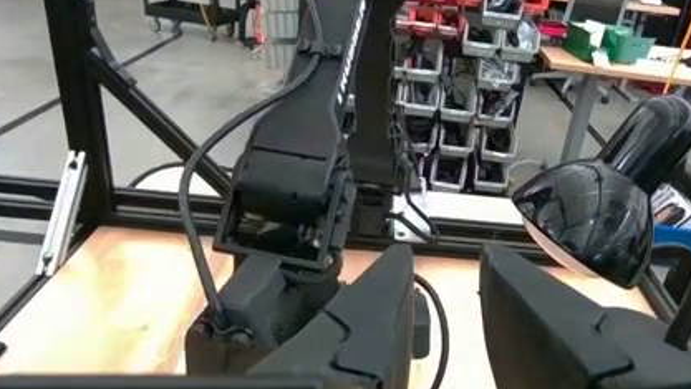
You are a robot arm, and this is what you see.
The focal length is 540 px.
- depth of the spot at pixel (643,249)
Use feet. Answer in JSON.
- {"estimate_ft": 1.4}
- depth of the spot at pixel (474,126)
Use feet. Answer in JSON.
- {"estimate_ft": 7.5}
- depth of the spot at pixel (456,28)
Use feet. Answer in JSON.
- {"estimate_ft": 7.0}
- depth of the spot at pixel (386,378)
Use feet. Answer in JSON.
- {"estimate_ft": 0.2}
